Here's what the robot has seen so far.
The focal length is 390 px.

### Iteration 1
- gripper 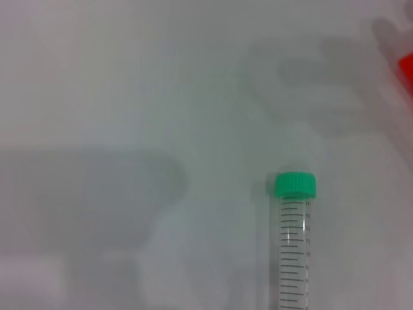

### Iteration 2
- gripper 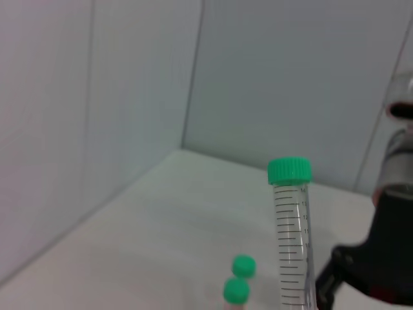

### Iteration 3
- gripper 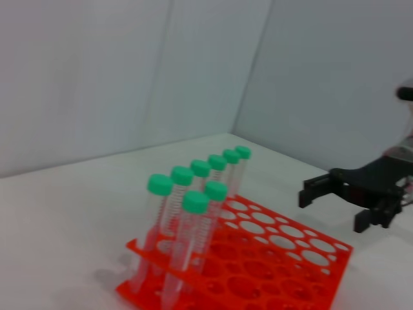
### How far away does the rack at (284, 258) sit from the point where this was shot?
38.9 centimeters

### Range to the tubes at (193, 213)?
30.6 centimeters

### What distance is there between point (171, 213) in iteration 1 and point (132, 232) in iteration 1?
2.2 centimeters

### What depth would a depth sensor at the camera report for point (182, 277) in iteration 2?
49.1 centimeters

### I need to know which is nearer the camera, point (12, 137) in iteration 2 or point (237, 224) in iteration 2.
point (12, 137) in iteration 2

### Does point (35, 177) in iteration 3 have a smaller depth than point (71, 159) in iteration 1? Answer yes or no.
no

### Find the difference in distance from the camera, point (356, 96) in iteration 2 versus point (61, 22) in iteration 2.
34.2 centimeters

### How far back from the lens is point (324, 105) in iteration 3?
91.2 centimeters

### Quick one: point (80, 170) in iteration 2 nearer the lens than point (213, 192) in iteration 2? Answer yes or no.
yes

